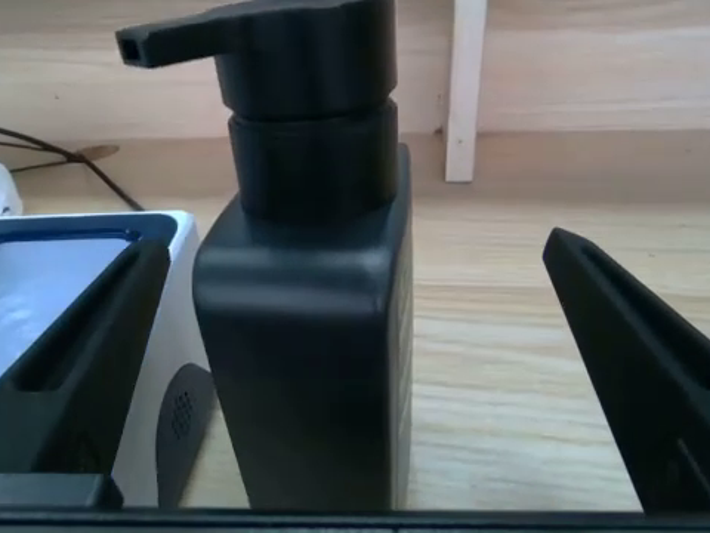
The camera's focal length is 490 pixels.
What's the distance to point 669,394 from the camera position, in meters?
0.079 m

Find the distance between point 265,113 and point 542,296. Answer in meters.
0.184 m

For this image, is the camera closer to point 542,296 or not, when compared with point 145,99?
yes

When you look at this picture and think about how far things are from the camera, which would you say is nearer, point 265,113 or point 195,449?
point 265,113

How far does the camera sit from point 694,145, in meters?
0.352 m

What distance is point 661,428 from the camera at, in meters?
0.081 m

